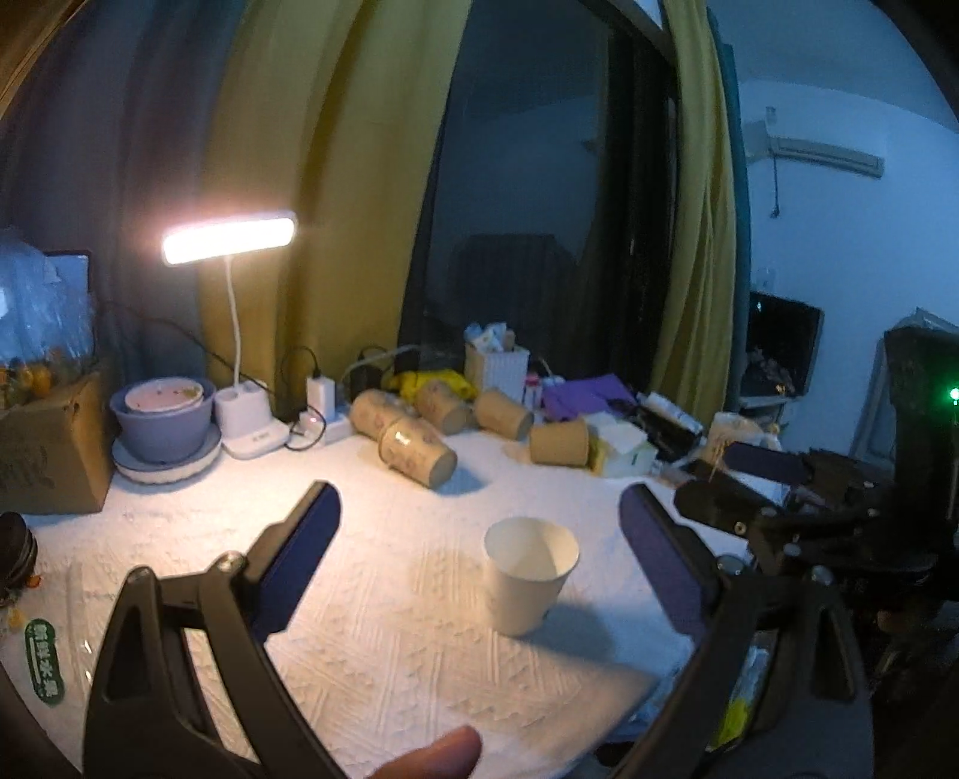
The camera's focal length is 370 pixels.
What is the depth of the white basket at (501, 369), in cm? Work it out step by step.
Actual size ≈ 12.0 cm
Edges: (465, 371), (526, 375)
Apparent size = sqrt((526 - 465)^2 + (375 - 371)^2) = 61 px
Distance from the camera = focal length * actual size / apparent size = 370 * 12.0 / 61 = 72.8 cm
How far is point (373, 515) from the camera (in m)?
0.381
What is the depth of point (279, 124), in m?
0.350
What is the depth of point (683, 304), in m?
1.103
